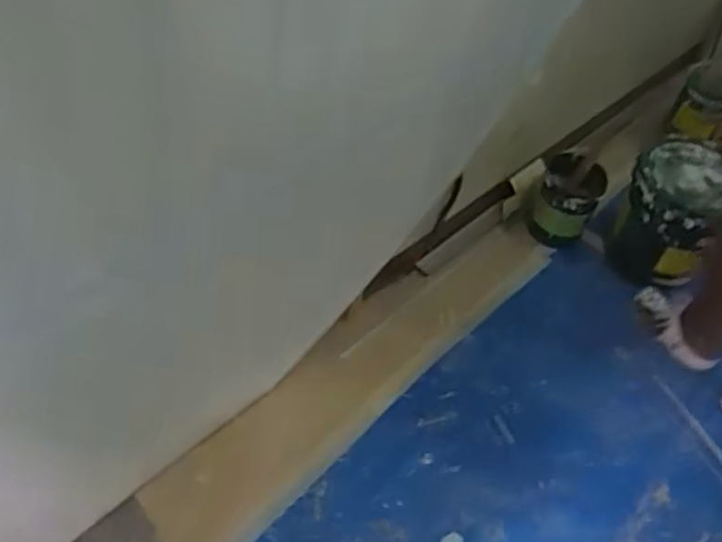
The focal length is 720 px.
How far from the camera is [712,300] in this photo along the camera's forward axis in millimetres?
1589

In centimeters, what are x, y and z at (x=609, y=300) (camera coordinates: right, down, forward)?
(63.3, 7.5, 180.9)

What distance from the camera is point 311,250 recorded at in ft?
3.930

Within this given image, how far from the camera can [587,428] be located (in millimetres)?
1638

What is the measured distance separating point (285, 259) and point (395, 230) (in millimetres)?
189

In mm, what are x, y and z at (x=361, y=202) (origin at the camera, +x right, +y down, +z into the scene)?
(1, -106, 1131)

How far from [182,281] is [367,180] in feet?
1.240

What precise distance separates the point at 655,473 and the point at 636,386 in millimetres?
212

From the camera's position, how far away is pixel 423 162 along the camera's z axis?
1068mm

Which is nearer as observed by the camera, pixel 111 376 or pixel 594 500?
pixel 111 376

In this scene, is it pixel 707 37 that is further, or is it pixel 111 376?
pixel 707 37

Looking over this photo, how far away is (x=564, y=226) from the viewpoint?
1926 mm

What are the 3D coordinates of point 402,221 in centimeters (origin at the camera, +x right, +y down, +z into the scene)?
(6.9, -8.2, 119.3)

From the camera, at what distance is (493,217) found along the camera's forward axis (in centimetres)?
195.8

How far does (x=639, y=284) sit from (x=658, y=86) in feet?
2.617

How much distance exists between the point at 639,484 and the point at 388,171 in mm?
991

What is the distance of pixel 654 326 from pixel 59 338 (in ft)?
4.484

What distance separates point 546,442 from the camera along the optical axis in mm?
1621

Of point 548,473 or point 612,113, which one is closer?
point 548,473

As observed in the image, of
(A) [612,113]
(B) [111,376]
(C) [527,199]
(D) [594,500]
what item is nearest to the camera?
(B) [111,376]

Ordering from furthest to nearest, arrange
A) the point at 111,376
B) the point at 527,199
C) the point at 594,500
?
1. the point at 527,199
2. the point at 594,500
3. the point at 111,376

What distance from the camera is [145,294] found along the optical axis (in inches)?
49.47

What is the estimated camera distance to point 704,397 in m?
1.690
